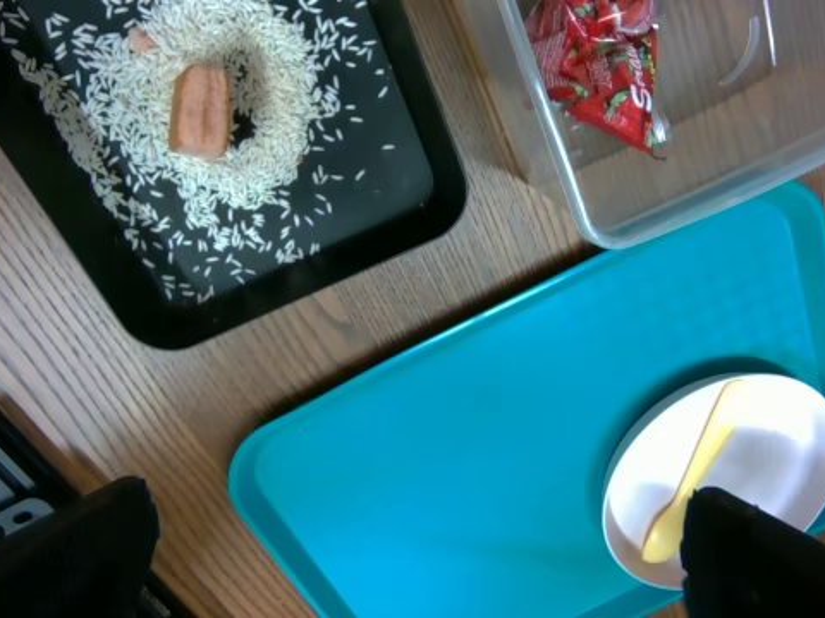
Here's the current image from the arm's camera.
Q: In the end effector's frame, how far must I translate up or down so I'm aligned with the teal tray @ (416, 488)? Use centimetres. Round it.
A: 21 cm down.
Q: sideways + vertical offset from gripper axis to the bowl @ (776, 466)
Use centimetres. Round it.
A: 27 cm to the right / 22 cm down.
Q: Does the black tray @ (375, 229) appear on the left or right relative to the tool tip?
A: Left.
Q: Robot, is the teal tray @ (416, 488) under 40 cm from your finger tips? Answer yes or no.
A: Yes.
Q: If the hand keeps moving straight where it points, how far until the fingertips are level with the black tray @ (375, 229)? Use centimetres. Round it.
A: Roughly 23 cm.
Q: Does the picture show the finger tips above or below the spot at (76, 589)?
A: Above.
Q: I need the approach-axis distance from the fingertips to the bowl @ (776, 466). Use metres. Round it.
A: Roughly 0.26 m.
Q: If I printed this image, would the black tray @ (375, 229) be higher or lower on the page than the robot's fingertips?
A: Higher.
